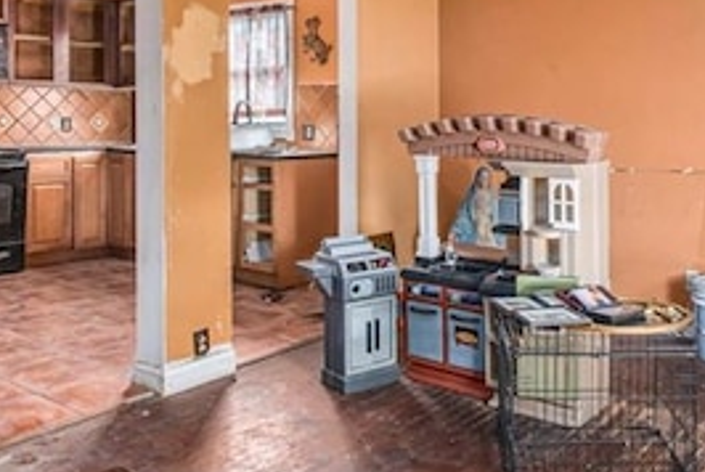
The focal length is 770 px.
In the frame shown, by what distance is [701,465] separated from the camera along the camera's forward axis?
9.19 feet

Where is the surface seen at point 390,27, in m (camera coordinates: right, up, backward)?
(0.25, 1.33, -4.80)

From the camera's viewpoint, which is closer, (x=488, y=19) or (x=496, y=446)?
(x=496, y=446)

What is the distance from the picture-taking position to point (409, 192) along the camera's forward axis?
5.13 m

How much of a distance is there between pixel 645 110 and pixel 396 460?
8.13 ft

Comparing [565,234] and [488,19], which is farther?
[488,19]

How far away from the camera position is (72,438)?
332 centimetres

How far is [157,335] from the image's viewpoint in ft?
12.1

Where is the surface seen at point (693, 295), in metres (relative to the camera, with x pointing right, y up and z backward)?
(1.77, -0.30, -3.89)

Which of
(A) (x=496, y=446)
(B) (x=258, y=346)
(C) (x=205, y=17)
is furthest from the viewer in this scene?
(B) (x=258, y=346)

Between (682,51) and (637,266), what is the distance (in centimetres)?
126

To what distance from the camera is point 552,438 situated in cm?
310

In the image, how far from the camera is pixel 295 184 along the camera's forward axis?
5.47 meters

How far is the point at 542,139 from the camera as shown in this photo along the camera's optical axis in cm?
325

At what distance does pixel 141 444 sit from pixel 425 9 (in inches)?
125

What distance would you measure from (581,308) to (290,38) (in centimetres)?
385

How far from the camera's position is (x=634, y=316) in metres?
2.74

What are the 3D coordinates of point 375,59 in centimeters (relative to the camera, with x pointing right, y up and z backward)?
(15, 111, -472)

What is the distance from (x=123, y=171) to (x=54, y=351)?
2.72 m

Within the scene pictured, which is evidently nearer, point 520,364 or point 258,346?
point 520,364

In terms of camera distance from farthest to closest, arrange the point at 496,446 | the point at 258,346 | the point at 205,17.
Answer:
the point at 258,346 > the point at 205,17 > the point at 496,446

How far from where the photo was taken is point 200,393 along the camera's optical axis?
12.2 feet

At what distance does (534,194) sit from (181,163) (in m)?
1.59
